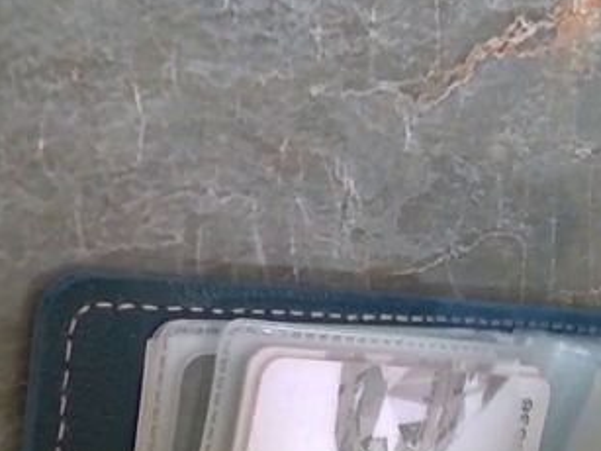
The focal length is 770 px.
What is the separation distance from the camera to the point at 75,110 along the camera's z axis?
7.9cm

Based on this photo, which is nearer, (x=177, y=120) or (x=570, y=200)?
(x=177, y=120)

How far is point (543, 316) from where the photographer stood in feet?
0.430

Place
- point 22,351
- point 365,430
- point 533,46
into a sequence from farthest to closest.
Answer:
point 533,46 → point 365,430 → point 22,351

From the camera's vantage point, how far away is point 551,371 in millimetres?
127

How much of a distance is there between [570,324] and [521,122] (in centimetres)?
3.7

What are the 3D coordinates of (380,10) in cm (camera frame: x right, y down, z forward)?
(1.0, -2.6, 10.2)

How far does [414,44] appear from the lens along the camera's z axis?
106 mm

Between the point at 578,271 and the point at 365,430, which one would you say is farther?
the point at 578,271

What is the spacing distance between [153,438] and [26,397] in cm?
1.6

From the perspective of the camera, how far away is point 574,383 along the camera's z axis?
0.131m

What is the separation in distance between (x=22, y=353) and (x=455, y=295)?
6.7cm

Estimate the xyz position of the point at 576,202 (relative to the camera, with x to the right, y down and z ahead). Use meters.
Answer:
(0.044, -0.003, 0.134)

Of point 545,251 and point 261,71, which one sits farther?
point 545,251

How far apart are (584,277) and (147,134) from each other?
0.087m

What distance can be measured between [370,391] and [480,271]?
0.032m

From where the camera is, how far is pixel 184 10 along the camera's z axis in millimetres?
85

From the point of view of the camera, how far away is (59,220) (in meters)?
0.079

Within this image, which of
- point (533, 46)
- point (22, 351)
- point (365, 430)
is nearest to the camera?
point (22, 351)

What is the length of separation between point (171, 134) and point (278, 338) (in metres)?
0.027

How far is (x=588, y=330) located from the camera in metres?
0.138

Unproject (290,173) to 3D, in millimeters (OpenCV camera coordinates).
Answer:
(-1, -6, 97)

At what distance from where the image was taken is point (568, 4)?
0.124 metres
